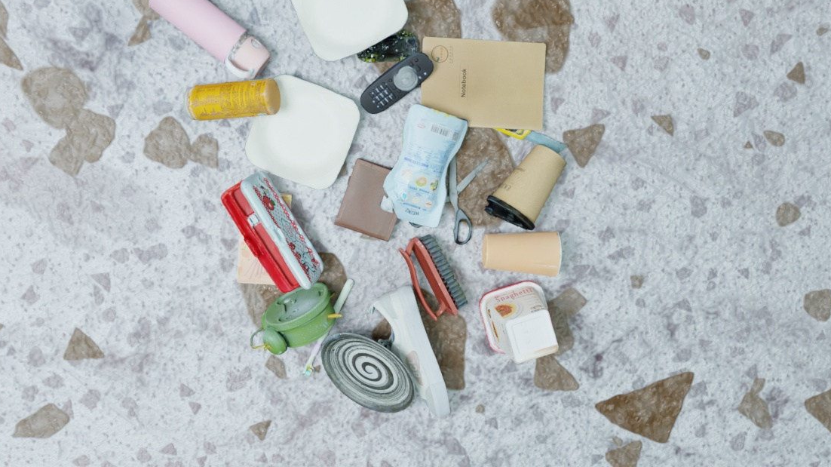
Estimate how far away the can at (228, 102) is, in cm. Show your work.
Opposite edges: (186, 104), (280, 96)
Actual span parallel to the image plane ≈ 15.0 cm
Span in pixels = √((280 - 186)² + (104 - 96)²) = 94 px
Focal length ≈ 690 px
Distance = focal length × actual span / span in pixels = 690 × 15.0 / 94 = 110.1 cm
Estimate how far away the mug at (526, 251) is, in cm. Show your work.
Opposite edges: (481, 254), (562, 254)
Actual span parallel to the image plane ≈ 13.7 cm
Span in pixels = 562 - 481 = 81 px
Distance = focal length × actual span / span in pixels = 690 × 13.7 / 81 = 116.7 cm
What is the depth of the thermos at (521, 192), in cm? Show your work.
Opposite edges: (544, 145), (506, 221)
Actual span parallel to the image plane ≈ 14.2 cm
Span in pixels = √((544 - 506)² + (221 - 145)²) = 85 px
Distance = focal length × actual span / span in pixels = 690 × 14.2 / 85 = 115.3 cm
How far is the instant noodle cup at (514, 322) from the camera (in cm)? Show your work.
Opposite edges: (506, 286), (529, 360)
Actual span parallel to the image plane ≈ 13.1 cm
Span in pixels = √((529 - 506)² + (360 - 286)²) = 77 px
Distance = focal length × actual span / span in pixels = 690 × 13.1 / 77 = 117.4 cm
